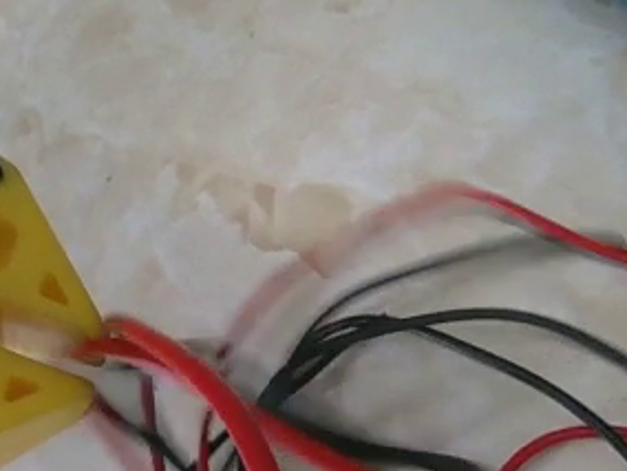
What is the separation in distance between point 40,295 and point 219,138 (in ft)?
0.53

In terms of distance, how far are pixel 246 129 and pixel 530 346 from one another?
0.420 ft

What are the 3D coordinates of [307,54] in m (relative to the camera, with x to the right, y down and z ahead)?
(-0.002, -0.060, 0.301)

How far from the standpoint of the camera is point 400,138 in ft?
0.88

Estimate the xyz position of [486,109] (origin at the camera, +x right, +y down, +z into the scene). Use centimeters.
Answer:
(5.0, -3.6, 25.8)

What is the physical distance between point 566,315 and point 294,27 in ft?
0.47

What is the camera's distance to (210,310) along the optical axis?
27.8 cm

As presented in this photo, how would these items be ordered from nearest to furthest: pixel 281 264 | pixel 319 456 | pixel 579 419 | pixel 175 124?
pixel 579 419, pixel 319 456, pixel 281 264, pixel 175 124

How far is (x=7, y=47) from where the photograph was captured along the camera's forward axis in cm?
38.9

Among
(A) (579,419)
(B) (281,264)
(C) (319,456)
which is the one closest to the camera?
(A) (579,419)

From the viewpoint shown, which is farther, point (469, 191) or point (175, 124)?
point (175, 124)

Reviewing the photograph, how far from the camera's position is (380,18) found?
29.1cm

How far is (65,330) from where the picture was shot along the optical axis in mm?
155

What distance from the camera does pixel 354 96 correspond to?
11.19 inches

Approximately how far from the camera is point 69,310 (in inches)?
6.11

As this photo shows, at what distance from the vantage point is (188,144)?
1.024ft

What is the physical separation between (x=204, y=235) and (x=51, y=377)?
146mm

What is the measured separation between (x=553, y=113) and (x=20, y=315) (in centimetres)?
15.9

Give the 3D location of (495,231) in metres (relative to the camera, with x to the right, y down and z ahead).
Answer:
(0.050, -0.001, 0.241)

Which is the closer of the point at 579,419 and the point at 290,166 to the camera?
the point at 579,419

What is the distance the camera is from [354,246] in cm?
26.2

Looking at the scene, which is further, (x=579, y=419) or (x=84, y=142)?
(x=84, y=142)

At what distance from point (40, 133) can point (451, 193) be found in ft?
0.60
